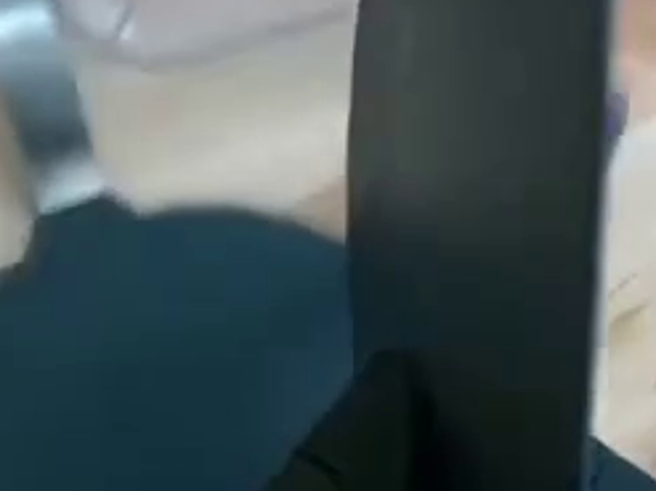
What distance separates pixel 118,489 from the camera?
a) 11.7 cm b) 27.3 cm c) 41.7 cm d) 17.9 cm
Answer: d
Along the viewing direction, how far away is pixel 646,80?
a) 5.7 cm b) 18.4 cm c) 33.0 cm d) 10.3 cm
Answer: c
i need the depth for pixel 322,272
a) 21.6 cm b) 12.7 cm c) 36.8 cm
Answer: a
Give the depth of pixel 548,139 relative to the camera.
a) 25.1 cm b) 3.4 cm c) 13.0 cm d) 6.7 cm
Answer: d
Camera-wise, pixel 237,203 or pixel 529,285, which is closer?
a) pixel 237,203 b) pixel 529,285
Answer: b
